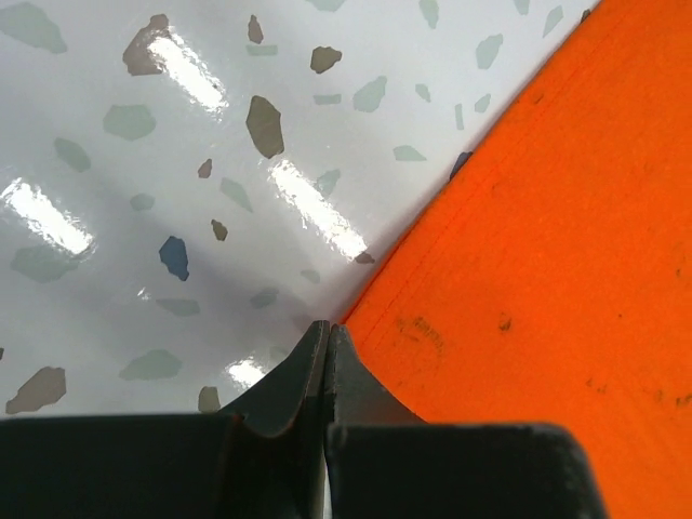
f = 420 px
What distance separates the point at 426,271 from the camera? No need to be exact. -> 18 cm.
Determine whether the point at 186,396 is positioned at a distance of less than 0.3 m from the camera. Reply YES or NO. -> YES.
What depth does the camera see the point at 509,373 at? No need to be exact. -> 21 cm.
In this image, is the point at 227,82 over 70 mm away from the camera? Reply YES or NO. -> YES.
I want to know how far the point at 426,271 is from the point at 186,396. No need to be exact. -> 11 cm.
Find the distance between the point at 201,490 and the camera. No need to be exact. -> 3 cm.
